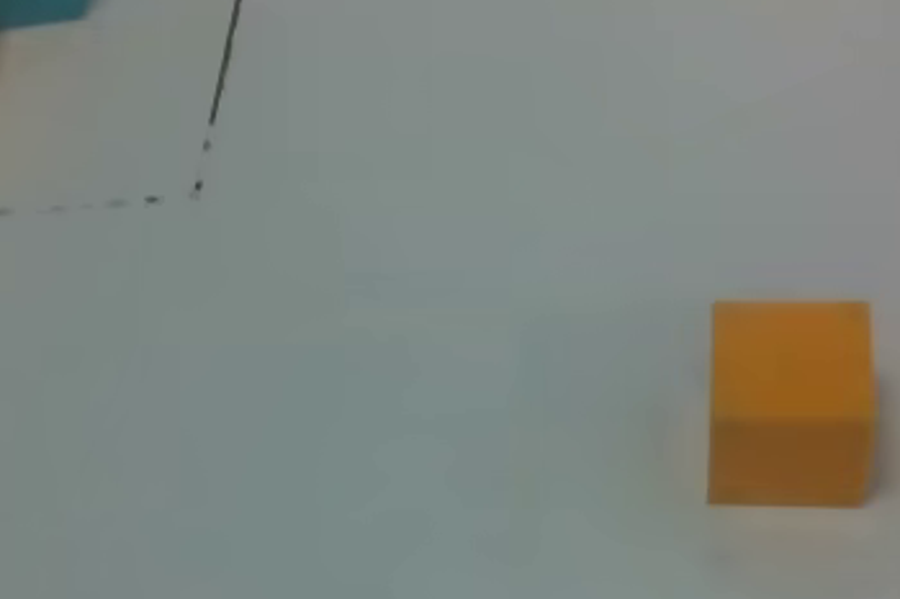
<question>How wide should I open the fingers to get around the orange block seen at (793,366)? Answer in centimetres. Use a full sentence.</question>
<answer>In reality, the orange block seen at (793,366) is 3.8 cm wide.</answer>
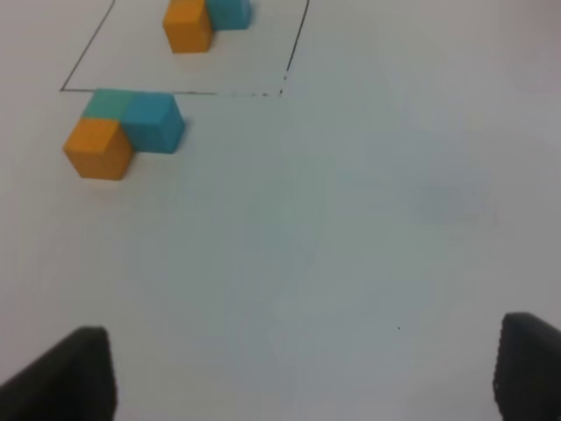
<question>How wide should I open the fingers to get around the blue block seen at (152,123)? Answer in centimetres. Use a full sentence.</question>
<answer>In reality, the blue block seen at (152,123) is 5.6 cm wide.</answer>
